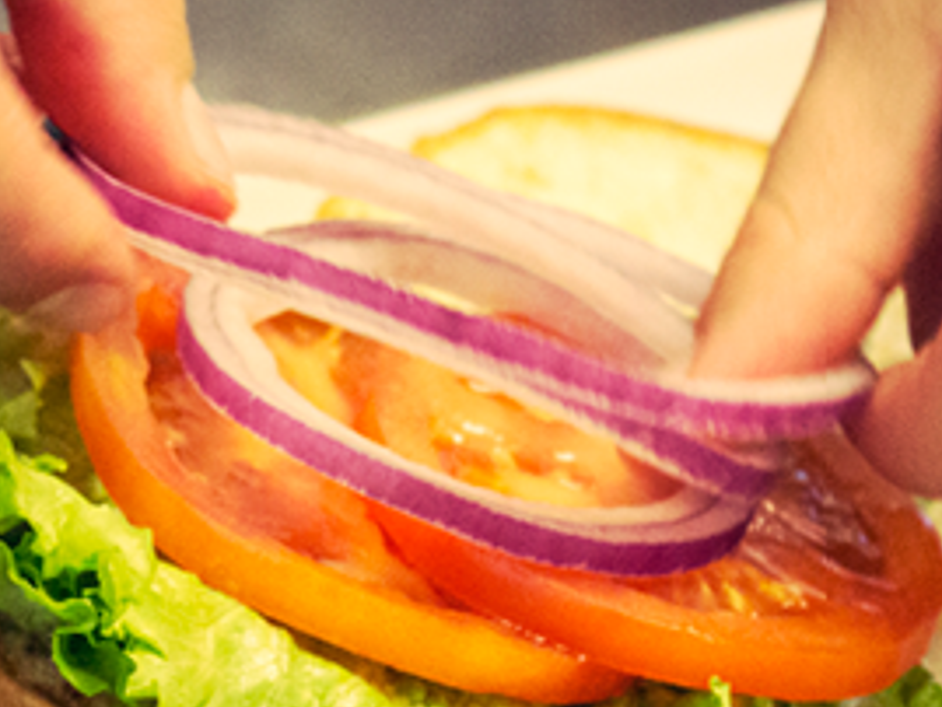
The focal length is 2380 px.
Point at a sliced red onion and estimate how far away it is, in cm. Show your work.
Location: (499, 351)
Endpoints: (78, 162), (779, 463)
Apparent span = sqrt((779 - 78)**2 + (463 - 162)**2) = 763 px
Actual span ~ 8.9 cm
Depth = focal length * actual span / apparent span = 2380 * 8.9 / 763 = 27.8 cm
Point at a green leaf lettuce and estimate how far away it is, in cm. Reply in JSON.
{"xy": [257, 694], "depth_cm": 25.4}
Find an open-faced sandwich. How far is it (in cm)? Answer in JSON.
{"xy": [376, 561], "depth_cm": 26.8}
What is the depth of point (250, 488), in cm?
27.4
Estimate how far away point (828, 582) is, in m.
0.286
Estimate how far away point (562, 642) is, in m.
0.263
